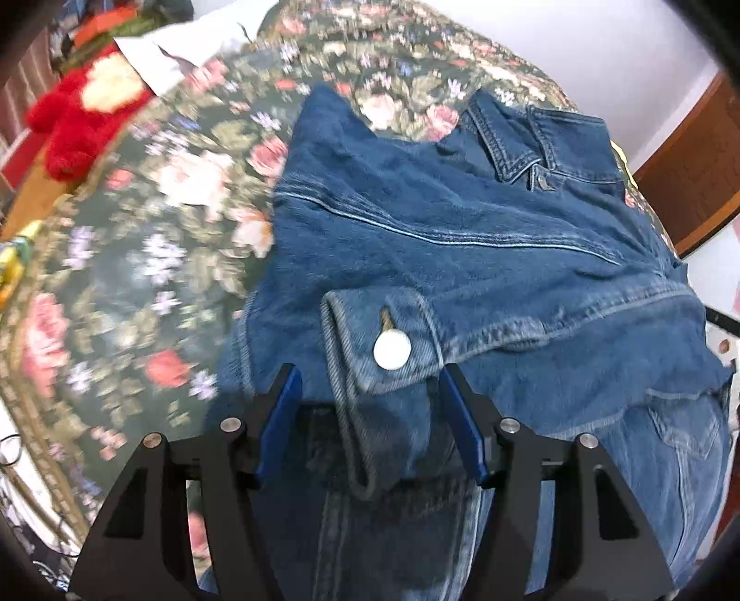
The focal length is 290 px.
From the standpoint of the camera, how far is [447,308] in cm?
15.2

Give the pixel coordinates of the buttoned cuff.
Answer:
(384, 342)

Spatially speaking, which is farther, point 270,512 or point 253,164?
point 253,164

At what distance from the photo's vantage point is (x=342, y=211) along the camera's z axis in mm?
158

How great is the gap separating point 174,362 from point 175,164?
0.13m

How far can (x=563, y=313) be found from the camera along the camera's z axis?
0.15 meters

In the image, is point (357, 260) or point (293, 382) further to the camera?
point (357, 260)

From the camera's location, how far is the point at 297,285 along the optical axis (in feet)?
0.44

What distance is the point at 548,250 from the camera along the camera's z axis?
17.9 cm

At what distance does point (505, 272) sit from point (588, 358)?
0.275 ft

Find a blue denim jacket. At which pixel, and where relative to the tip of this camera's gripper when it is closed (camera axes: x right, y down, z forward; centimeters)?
(463, 241), offset (6.3, -7.4, 5.3)

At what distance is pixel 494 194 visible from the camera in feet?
0.68

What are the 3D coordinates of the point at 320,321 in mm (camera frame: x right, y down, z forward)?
(-24, 11, 134)

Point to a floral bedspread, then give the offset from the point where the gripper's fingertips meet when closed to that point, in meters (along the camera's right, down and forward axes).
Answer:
[153,222], offset (-0.124, -0.078, -0.007)

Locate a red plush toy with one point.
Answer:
(79, 120)

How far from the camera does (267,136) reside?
198 mm

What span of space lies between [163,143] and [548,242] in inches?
11.61

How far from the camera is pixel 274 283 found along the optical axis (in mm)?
134

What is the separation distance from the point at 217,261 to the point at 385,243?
3.88 inches

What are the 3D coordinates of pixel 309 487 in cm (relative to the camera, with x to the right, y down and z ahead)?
(-3.0, 9.4, 11.6)

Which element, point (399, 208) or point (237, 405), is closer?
point (237, 405)
